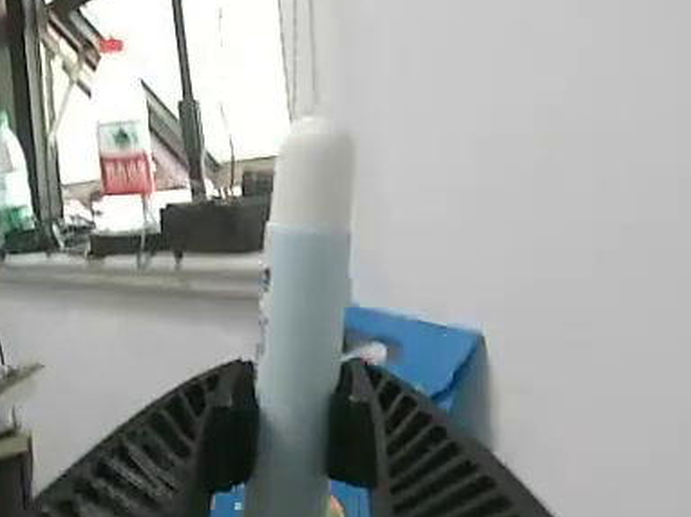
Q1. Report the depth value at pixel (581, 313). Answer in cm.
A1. approximately 52.5 cm

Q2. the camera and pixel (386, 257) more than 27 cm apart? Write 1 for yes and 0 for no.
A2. 1

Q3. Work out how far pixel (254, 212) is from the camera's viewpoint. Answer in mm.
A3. approximately 784 mm

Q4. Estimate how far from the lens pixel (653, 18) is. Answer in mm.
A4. approximately 474 mm

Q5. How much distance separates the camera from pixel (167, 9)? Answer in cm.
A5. approximately 122.6 cm

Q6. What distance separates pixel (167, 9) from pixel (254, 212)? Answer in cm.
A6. approximately 58.3 cm

